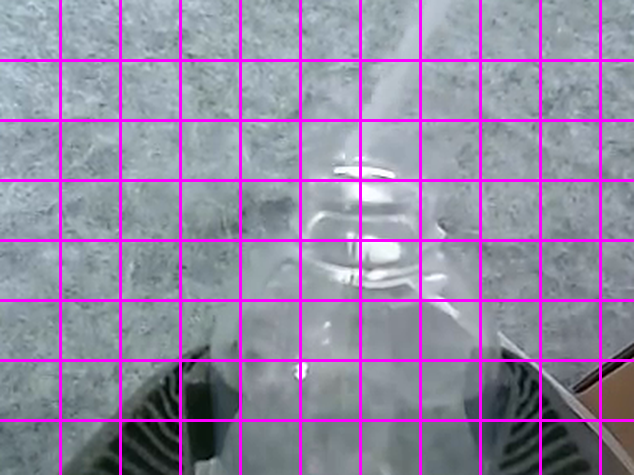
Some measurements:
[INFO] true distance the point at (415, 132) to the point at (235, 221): 7.2 cm.
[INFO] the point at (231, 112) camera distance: 25.7 cm.
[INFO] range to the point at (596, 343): 23.3 cm.
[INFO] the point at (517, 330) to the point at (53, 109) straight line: 16.5 cm.
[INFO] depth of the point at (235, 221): 23.9 cm.
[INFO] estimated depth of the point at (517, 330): 23.2 cm.
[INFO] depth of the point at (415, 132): 26.1 cm.
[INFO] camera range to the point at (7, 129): 24.4 cm.
